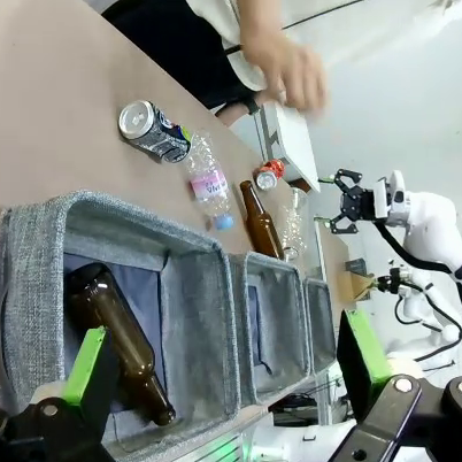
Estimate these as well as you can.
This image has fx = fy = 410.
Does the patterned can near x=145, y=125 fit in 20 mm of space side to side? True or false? false
